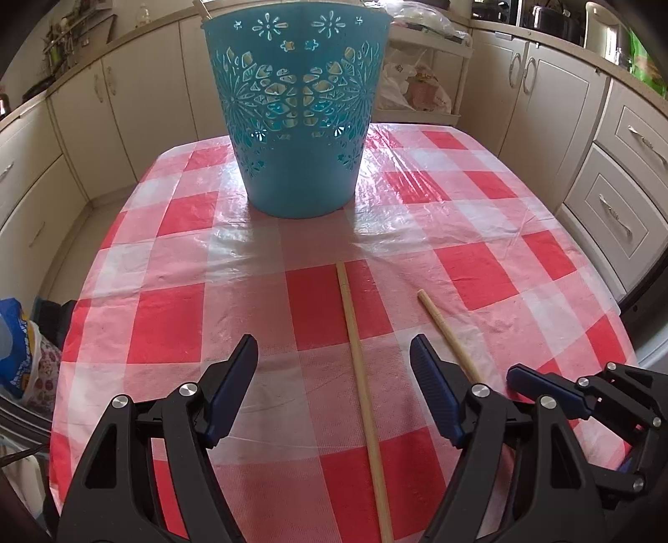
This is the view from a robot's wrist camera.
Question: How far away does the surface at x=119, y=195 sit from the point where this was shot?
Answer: About 0.918 meters.

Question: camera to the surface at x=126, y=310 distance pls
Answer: About 0.138 meters.

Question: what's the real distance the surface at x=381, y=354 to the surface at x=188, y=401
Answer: About 0.100 meters.

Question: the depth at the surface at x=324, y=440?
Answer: About 0.103 meters.

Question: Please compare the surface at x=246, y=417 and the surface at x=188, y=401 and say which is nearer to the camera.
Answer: The surface at x=188, y=401.

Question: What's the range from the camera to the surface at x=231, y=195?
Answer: About 0.221 meters.

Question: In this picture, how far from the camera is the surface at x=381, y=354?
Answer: About 0.134 meters.

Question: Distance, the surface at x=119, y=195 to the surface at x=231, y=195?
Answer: About 1.235 meters.

